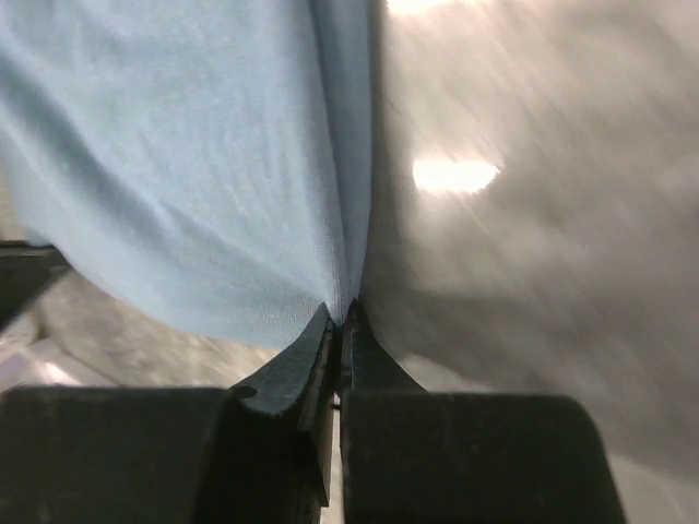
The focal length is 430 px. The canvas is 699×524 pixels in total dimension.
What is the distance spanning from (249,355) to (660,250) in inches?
7.14

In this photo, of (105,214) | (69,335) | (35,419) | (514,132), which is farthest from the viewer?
(69,335)

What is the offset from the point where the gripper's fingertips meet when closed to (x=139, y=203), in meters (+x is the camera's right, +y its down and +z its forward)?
(-0.099, -0.045, 0.053)

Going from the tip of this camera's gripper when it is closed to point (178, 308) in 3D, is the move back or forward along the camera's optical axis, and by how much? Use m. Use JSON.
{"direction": "forward", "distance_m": 0.071}

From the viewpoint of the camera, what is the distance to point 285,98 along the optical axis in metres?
0.119

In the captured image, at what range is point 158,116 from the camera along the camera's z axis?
0.163 metres

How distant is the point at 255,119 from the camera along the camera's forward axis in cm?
13.3

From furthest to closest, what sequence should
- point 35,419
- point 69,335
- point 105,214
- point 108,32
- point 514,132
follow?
point 69,335, point 105,214, point 108,32, point 514,132, point 35,419

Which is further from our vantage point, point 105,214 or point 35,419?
point 105,214

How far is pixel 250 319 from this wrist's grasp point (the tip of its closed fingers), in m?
0.057

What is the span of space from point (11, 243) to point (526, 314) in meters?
0.323

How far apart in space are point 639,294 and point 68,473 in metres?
0.103

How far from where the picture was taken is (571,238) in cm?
9.6

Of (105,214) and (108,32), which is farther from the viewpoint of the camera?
(105,214)

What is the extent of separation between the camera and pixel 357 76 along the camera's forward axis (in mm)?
108

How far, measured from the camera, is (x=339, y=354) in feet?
0.318

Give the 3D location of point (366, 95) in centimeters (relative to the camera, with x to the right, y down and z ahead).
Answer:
(0.2, -4.2, 10.9)

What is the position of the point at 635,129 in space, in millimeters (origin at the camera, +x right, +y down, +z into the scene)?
(52, -25, 80)

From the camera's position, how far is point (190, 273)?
0.199 metres

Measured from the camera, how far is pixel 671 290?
3.49 inches

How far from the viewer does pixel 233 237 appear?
167mm

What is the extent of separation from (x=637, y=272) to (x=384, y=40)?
7.7cm

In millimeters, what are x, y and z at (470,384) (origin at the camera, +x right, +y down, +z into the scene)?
(35, 39, 135)

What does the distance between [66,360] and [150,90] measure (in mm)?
446

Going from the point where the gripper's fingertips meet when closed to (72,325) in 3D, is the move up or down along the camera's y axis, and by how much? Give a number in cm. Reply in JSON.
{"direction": "down", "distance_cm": 4.6}

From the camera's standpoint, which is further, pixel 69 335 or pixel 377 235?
pixel 69 335

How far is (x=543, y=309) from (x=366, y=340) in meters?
0.045
